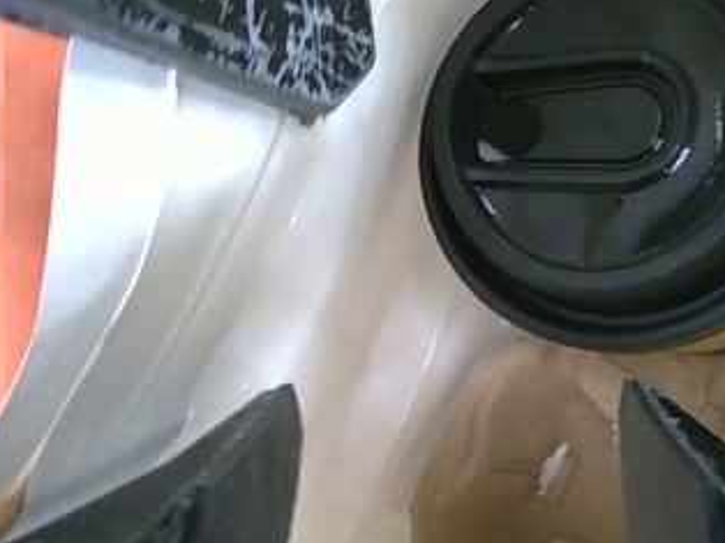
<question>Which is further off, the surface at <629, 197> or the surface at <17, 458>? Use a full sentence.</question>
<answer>When the surface at <629, 197> and the surface at <17, 458> are compared by camera distance, the farther is the surface at <629, 197>.</answer>
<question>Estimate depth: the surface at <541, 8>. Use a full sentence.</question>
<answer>The photo places the surface at <541, 8> at a depth of 20.0 cm.</answer>
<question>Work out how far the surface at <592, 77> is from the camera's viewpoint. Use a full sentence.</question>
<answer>The range from the camera to the surface at <592, 77> is 19.2 cm.</answer>
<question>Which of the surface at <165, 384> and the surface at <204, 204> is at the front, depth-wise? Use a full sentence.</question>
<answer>Looking at the surface at <165, 384> and the surface at <204, 204>, what sits nearer the lens is the surface at <204, 204>.</answer>
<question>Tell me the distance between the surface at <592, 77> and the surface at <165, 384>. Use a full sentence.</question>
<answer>In the real scene, the surface at <592, 77> and the surface at <165, 384> are separated by 11.5 cm, point to point.</answer>
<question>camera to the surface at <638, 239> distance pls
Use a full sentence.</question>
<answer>The estimated depth of the surface at <638, 239> from the camera is 18.4 cm.</answer>
